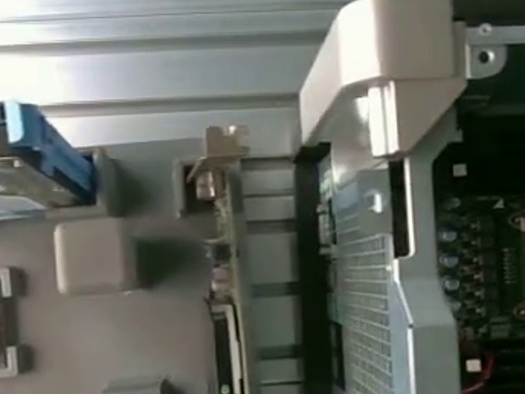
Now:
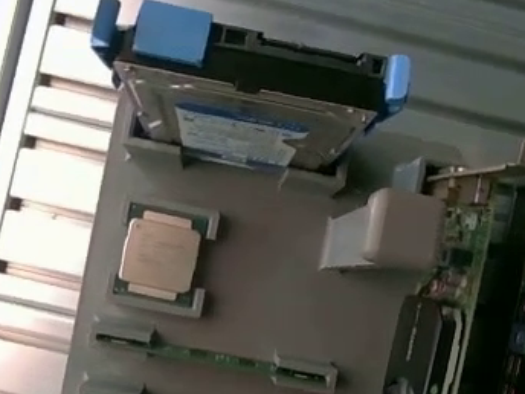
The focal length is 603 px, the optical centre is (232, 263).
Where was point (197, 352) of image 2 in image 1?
out of view
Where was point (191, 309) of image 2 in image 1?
[7, 369]
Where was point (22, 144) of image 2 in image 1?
out of view
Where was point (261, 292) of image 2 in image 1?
[76, 332]
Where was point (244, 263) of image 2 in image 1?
[52, 308]
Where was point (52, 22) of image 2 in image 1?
out of view
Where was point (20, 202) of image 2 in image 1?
out of view
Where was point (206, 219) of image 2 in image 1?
out of view
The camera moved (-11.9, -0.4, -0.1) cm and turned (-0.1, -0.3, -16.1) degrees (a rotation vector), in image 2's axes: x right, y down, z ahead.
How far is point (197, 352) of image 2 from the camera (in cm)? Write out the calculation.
Same point in image 1: out of view, so can't triangulate
Depth by eye ≈ 36.0 cm
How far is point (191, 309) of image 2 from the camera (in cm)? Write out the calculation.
Same point in image 1: (7, 369)
Lens distortion: small
Corrected for the turn = (7, 369) rotated by (0.1, 0.3, 16.1) degrees = (-10, 302)
Disparity in x = -10 − 191 = -201 px
Pixels from centre = -10 − 232 = -242 px
Depth = (focal length × move right − pixels from centre × move ahead) ÷ disparity = (603 × (-11.9) − (-242) × (-0.1)) ÷ (-201) = (-7175.7 − 24.2) ÷ (-201) = -7199.9 ÷ (-201) = 35.8 cm
